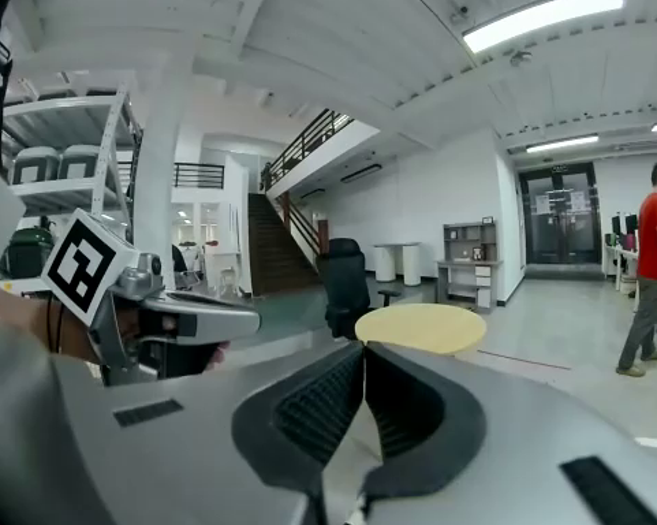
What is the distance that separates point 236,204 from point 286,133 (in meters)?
5.29

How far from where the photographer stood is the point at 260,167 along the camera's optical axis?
24.231ft

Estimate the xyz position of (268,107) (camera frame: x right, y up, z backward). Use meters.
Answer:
(-2.456, 5.644, -6.483)

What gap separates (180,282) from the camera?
2.81 metres

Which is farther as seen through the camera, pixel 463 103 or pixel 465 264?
pixel 465 264

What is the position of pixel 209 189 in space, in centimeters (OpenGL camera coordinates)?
(-401.6, 232.0, -632.8)

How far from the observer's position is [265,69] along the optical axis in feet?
4.56

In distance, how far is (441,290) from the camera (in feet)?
9.87

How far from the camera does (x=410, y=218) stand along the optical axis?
365.4 centimetres

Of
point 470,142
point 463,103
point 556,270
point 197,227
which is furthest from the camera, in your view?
point 197,227

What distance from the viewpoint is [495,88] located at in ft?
4.61

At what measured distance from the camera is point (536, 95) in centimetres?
124.0

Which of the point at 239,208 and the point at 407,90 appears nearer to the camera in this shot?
the point at 407,90

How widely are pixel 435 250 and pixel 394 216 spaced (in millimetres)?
1156

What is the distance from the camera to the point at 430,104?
71.01 inches

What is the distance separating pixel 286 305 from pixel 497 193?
3.46 metres

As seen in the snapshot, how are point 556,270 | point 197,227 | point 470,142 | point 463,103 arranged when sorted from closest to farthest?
point 463,103 → point 470,142 → point 556,270 → point 197,227

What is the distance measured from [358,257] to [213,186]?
21.848 feet

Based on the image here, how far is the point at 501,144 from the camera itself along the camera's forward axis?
8.119ft

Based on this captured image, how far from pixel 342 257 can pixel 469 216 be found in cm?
231.2

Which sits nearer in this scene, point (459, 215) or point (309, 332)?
point (309, 332)

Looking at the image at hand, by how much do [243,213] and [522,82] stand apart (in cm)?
432.6

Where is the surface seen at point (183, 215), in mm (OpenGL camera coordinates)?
(-4696, 1400, -6046)
